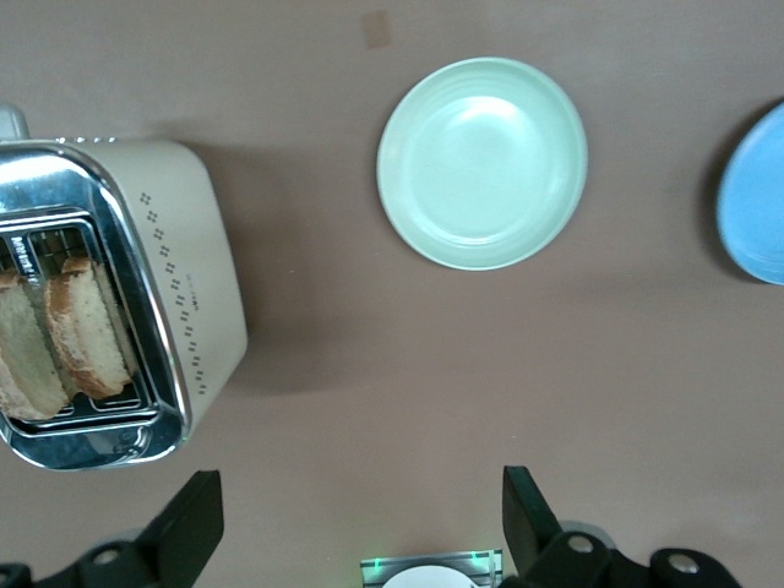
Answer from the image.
1. 30 centimetres of clearance, enough for the plate seen at [483, 162]?
A. No
B. Yes
B. Yes
2. Let me check the distance from the plate seen at [483, 162] to the toaster seen at [129, 205].
A. 16 centimetres
B. 31 centimetres
B. 31 centimetres
